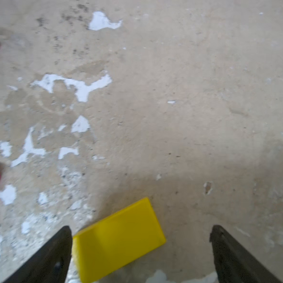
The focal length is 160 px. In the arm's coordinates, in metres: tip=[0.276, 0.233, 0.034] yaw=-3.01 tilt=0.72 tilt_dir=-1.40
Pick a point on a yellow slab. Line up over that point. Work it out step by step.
Yellow slab: pixel (117, 239)
Going straight down, the gripper lands at: (139, 231)
Gap right in the picture: about -0.014 m
Gap up in the picture: about -0.004 m
Picture right, in the arm's axes = (cos(yaw), sin(yaw)) = (cos(-3.01), sin(-3.01)) = (-0.991, -0.131)
Picture up, in the arm's axes = (-sin(yaw), cos(yaw)) = (0.131, -0.991)
Move = gap right * picture right + gap up * picture up = -0.014 * (-0.991, -0.131) + (-0.004) * (0.131, -0.991) = (0.013, 0.006) m
New position = tip + move = (0.276, 0.233) + (0.013, 0.006) = (0.289, 0.239) m
Length of the move = sqrt(0.013^2 + 0.006^2) = 0.014 m
Lined up to begin with (within 0.02 m)? 0.014 < 0.02, so yes
